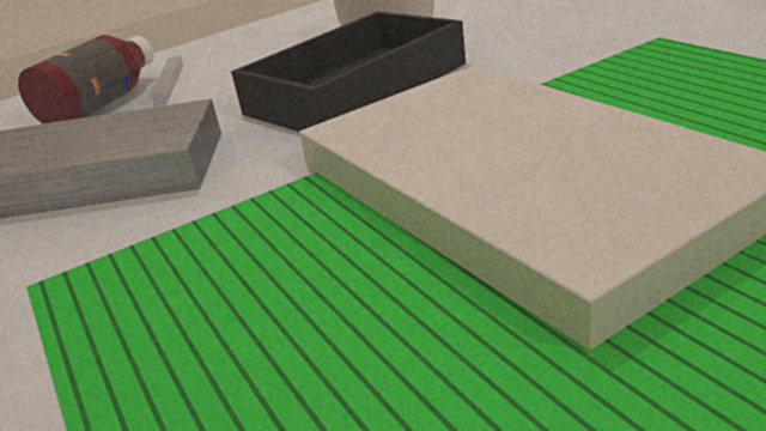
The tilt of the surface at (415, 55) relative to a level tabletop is 90°.
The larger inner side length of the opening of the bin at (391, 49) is 16.3 centimetres.
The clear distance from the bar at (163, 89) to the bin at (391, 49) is 9.8 centimetres.
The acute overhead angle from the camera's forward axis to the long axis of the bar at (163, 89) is 2°.
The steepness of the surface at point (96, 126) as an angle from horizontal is 0°.
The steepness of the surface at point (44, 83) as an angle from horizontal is 90°.
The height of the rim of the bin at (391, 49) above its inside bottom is 3.3 centimetres.
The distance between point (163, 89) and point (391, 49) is 21.8 centimetres.
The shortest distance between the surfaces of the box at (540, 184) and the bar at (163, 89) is 22.7 centimetres.
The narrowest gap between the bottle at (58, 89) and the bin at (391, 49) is 14.4 centimetres.
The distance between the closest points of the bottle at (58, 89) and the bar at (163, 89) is 1.2 centimetres.
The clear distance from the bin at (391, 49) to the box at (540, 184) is 3.2 centimetres.
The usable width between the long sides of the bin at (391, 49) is 9.3 centimetres.
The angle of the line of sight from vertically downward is 60°.
